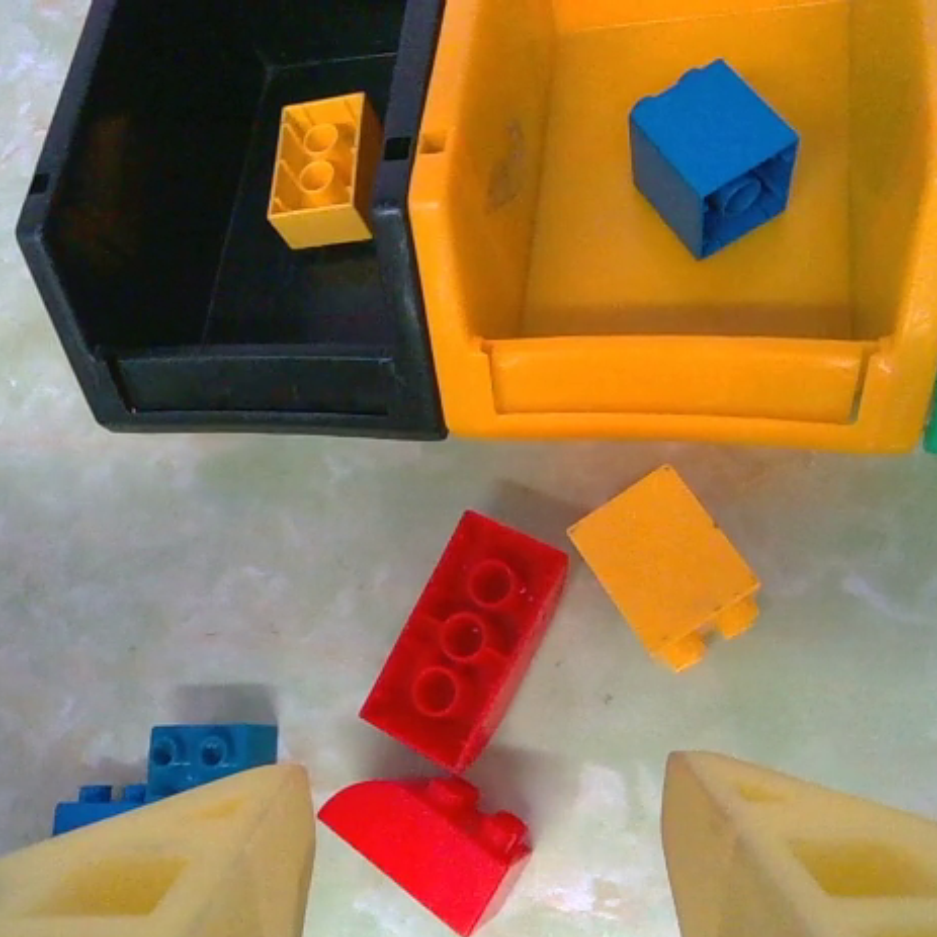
Question: Should I tell a person facing the camera to turn to their left from the curved red lego at (426, 850) to find the yellow brick at (664, 563)?
(A) no
(B) yes
Answer: B

Question: Turned a quarter turn clockwise, would the red brick at (466, 638) sit above the yellow brick at (664, 563) in the picture?
(A) yes
(B) no
Answer: A

Question: To move the orange container at (689, 375) toward the middle of the image, do I slide it left or right?
(A) right
(B) left
Answer: B

Question: Suppose a caption reads 'the red brick at (466, 638) appears on the right side of the yellow lego at (324, 171)'. Is the caption in error?
(A) yes
(B) no
Answer: B

